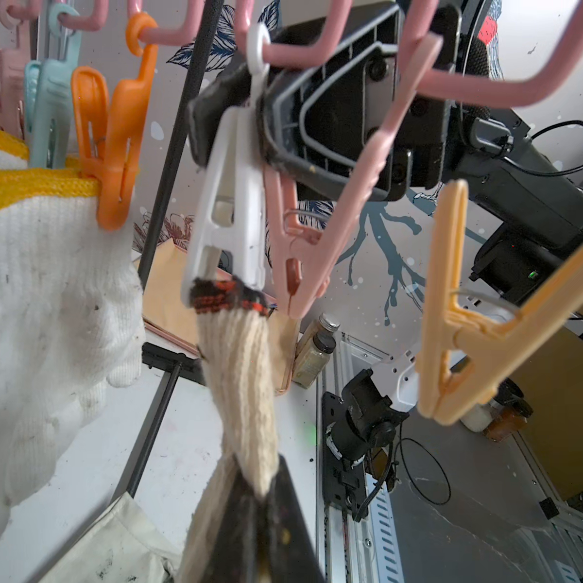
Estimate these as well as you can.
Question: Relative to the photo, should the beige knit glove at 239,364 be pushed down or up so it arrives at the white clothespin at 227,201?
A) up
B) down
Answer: A)

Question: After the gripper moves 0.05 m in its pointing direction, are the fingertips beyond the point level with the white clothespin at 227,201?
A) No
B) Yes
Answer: B)

